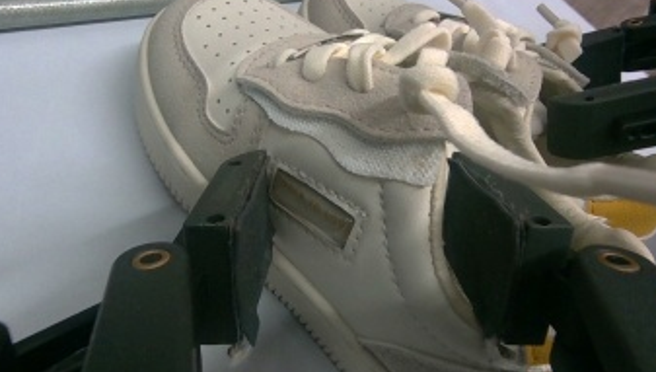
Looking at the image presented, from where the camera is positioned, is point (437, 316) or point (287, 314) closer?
point (437, 316)

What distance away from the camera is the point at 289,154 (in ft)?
0.318

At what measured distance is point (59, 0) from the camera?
146 mm

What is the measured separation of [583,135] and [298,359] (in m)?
0.112

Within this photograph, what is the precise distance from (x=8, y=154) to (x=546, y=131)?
17.1 centimetres

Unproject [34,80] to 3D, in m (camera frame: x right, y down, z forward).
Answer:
(-0.095, -0.034, 0.132)

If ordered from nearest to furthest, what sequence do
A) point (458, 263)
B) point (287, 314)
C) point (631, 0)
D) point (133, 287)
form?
1. point (133, 287)
2. point (458, 263)
3. point (287, 314)
4. point (631, 0)

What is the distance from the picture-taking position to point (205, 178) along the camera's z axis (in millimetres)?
109

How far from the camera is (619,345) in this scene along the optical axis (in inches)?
2.08

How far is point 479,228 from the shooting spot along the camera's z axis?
0.078 meters

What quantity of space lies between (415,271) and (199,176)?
5.9cm

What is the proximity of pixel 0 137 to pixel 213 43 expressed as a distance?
0.218ft

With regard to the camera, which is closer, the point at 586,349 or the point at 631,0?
the point at 586,349

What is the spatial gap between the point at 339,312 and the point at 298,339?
31mm

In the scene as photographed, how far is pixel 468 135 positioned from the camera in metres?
0.088

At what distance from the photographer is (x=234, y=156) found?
10.3 cm

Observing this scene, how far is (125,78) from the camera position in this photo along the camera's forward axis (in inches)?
5.82

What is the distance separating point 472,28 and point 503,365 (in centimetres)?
12.4

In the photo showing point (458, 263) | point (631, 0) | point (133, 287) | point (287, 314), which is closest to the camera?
point (133, 287)

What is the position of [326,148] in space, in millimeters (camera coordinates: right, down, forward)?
(0, -8, 94)

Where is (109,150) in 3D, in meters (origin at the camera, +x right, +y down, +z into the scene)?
(-0.068, -0.011, 0.130)

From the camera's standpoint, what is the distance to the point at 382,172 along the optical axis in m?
0.090

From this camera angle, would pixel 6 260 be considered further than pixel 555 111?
No
